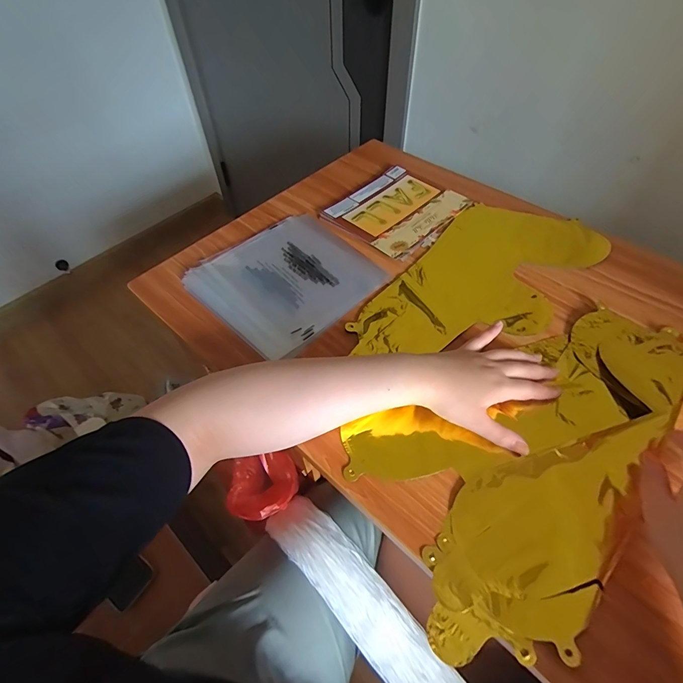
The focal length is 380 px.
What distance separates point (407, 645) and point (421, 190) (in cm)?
65.6

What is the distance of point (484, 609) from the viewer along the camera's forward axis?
310 mm

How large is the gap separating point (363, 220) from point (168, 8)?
1042mm

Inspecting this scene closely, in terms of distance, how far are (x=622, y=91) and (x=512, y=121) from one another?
0.843 ft

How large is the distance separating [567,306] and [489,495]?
0.28m

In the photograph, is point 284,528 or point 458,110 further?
point 458,110

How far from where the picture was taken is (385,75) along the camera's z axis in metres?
0.86

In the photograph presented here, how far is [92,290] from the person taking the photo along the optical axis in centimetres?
147.8

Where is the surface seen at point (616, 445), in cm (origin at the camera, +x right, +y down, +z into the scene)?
(27.3, 10.4, 37.7)

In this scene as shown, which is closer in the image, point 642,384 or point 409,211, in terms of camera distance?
point 642,384

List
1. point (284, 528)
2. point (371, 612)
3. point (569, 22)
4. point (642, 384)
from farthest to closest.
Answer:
point (569, 22)
point (284, 528)
point (371, 612)
point (642, 384)

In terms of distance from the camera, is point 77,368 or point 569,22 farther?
point 77,368

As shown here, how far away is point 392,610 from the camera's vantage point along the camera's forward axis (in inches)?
19.26

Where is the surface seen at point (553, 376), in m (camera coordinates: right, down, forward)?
(0.244, 0.041, 0.437)

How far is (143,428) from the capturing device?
1.088 feet

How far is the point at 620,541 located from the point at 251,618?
0.41 metres

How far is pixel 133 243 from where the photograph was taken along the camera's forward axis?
156.6 cm

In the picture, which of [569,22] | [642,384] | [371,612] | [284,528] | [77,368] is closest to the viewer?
[642,384]

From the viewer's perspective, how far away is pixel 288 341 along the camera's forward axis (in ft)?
1.54

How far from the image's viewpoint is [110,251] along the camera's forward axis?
1550 millimetres

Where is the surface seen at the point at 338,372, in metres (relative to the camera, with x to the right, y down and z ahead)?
(-0.003, 0.031, 0.379)

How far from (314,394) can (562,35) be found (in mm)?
952

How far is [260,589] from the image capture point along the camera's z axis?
1.611ft
